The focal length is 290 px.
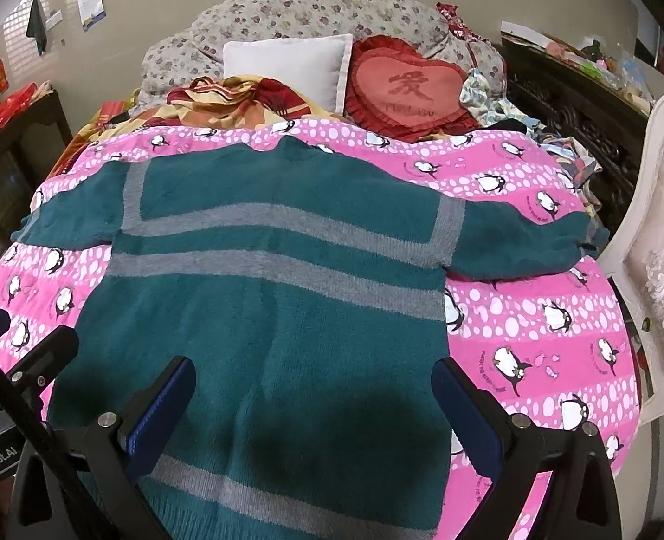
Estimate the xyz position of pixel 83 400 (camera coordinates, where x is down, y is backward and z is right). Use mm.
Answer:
(130, -179, -245)

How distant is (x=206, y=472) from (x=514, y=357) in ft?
1.077

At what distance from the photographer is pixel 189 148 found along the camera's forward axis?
1.605 ft

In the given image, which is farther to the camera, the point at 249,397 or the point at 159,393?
the point at 249,397

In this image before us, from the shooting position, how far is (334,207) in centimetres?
31.2

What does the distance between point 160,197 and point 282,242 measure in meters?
0.188

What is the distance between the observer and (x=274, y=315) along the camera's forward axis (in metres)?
0.260

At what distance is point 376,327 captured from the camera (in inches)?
10.10

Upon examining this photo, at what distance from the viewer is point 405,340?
9.81 inches

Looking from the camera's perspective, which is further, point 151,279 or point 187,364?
point 151,279

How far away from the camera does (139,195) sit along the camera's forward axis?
12.52 inches

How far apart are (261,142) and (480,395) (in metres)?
0.551

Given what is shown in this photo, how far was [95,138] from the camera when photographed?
1.953ft

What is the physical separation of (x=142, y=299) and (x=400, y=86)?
2.562 feet

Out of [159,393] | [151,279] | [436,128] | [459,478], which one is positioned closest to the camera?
[159,393]

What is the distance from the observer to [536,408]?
0.227 meters

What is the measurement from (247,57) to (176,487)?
97.4cm

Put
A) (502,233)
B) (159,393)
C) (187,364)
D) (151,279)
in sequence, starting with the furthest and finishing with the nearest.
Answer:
(502,233) > (151,279) > (187,364) > (159,393)

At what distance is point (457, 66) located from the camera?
2.115ft

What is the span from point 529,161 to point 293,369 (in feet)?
1.743

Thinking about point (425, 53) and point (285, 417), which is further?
point (425, 53)

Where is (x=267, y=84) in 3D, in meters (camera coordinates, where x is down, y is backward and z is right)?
(-0.476, -0.604, -0.156)

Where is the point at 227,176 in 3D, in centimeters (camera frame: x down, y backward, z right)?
(-12.1, -33.5, -13.3)
